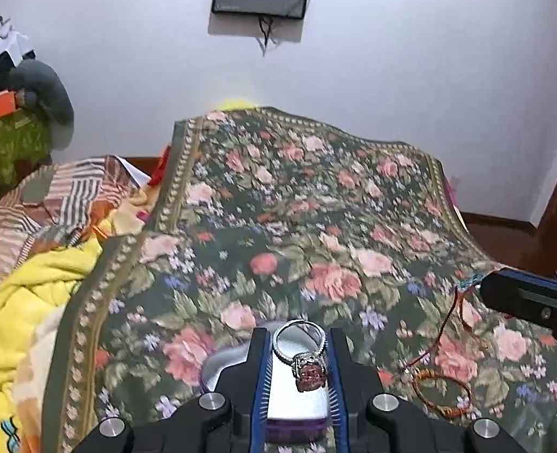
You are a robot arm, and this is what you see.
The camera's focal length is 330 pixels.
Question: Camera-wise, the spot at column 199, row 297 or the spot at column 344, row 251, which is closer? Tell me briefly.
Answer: It's the spot at column 199, row 297.

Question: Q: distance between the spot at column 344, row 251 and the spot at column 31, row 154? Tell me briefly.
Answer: Roughly 5.1 ft in a straight line.

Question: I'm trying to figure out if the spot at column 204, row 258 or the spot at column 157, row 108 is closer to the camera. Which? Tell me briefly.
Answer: I'd say the spot at column 204, row 258.

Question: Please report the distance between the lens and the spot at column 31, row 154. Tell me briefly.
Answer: 4.0 ft.

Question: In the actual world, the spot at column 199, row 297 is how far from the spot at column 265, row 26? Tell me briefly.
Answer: It's about 4.5 ft.

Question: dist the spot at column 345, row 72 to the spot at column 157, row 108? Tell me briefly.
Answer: Best guess: 3.0 ft.

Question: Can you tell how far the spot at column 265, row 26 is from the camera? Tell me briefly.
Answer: 4.3 ft, roughly.

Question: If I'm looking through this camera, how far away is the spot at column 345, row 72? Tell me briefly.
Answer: It's 4.7 ft away.

